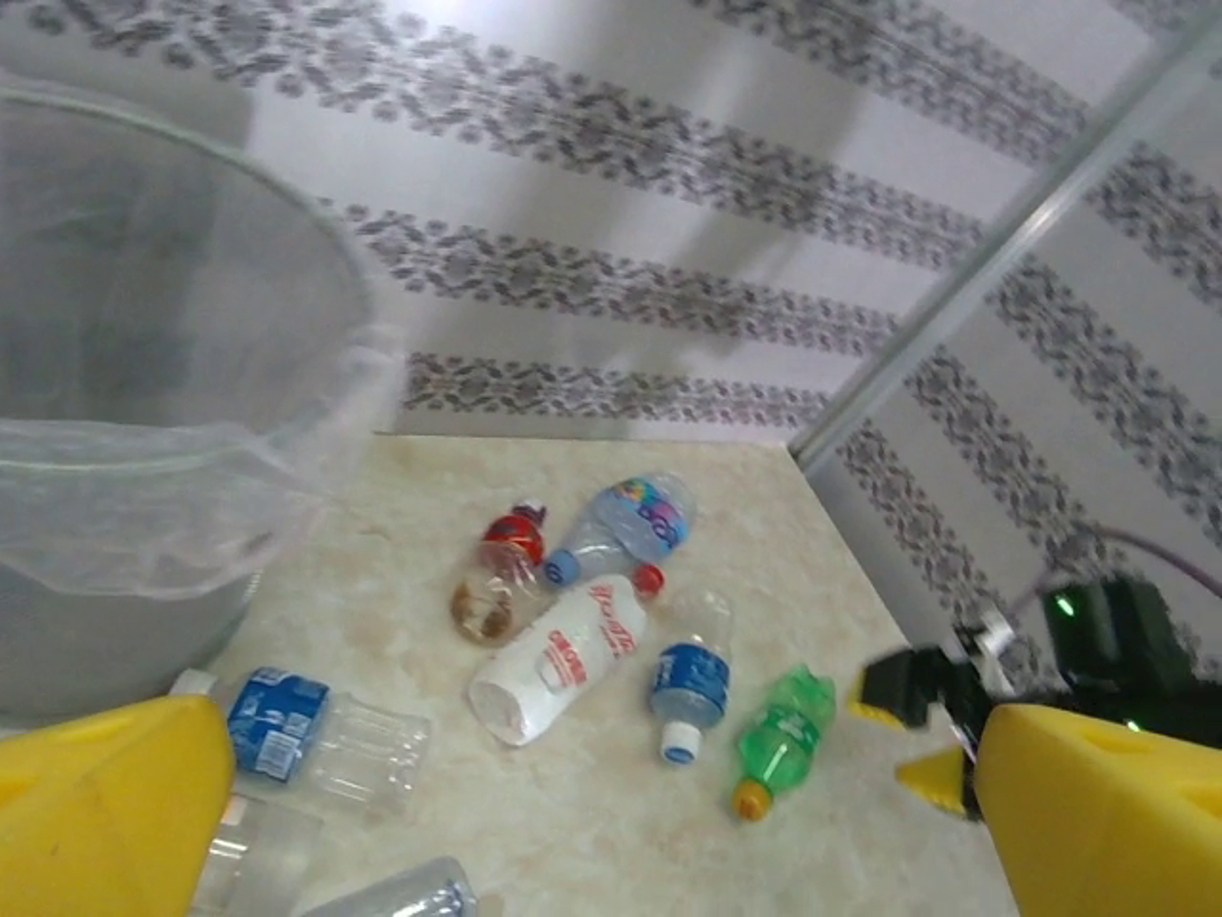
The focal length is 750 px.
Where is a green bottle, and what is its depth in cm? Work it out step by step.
Position in the image: (787, 730)
Opposite edges: (749, 728), (811, 762)
Size in the image = √((811 - 749)² + (762 - 728)²) = 71 px
Actual size ≈ 5.7 cm
Distance = focal length × actual size / size in the image = 750 × 5.7 / 71 = 60.2 cm
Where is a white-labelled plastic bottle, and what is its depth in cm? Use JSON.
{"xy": [298, 730], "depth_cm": 45.5}
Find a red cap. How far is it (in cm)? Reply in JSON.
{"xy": [646, 577], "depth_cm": 72.5}
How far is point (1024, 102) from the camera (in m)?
0.689
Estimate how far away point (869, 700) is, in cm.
56.2
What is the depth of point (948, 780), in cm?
59.8
